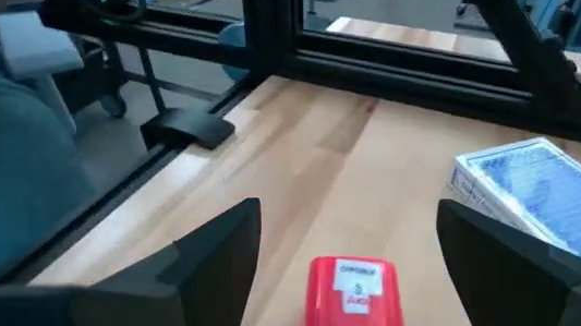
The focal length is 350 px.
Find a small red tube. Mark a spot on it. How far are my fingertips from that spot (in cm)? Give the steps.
Where the fingertips would meet: at (352, 217), depth ≈ 10.9 cm
Small red tube: at (352, 300), depth ≈ 11.1 cm
Forward = object depth - fingertip depth = 11.1 - 10.9 = 0.2 cm
Right of the fingertips ≈ 0.0 cm
Down from the fingertips ≈ 2.7 cm
Total distance = sqrt(forward^2 + right^2 + down^2) = sqrt(0.2^2 + 0.0^2 + 2.7^2) = 2.7 cm
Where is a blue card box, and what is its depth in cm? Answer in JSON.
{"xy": [556, 202], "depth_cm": 17.0}
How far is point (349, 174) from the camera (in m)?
0.206
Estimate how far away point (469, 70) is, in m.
0.278
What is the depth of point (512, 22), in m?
0.216
